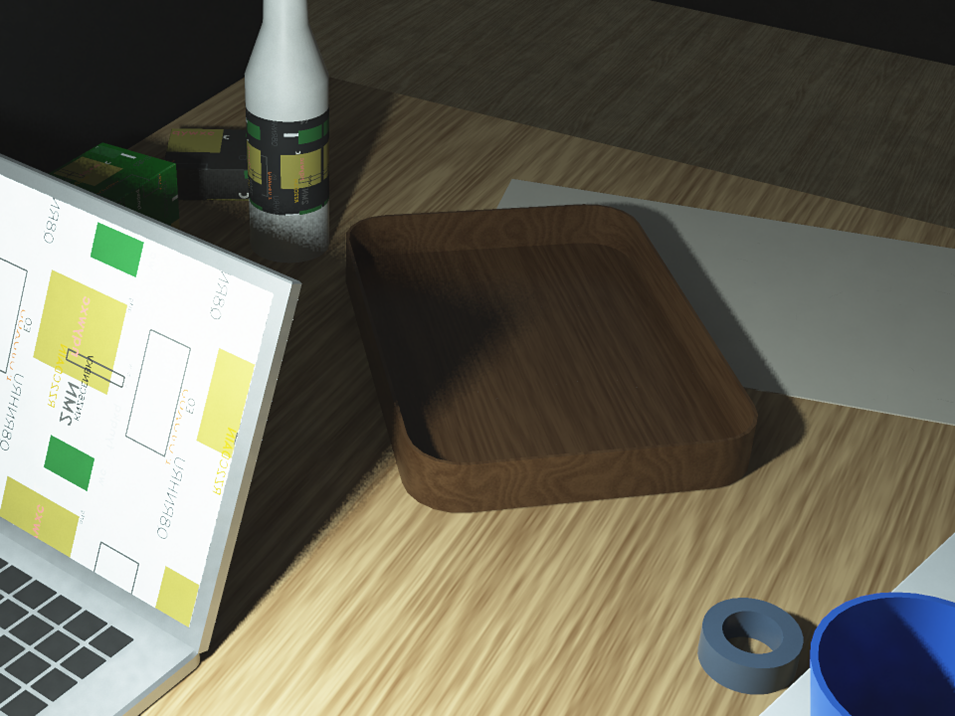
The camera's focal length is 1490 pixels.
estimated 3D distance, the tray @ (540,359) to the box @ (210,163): 34.3 cm.
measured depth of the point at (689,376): 101.3 cm.
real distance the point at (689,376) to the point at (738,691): 28.7 cm.
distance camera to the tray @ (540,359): 102.0 cm.
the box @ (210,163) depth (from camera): 118.8 cm.
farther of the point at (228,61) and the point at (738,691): The point at (228,61).
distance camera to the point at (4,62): 110.6 cm.
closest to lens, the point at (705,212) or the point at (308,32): The point at (308,32).
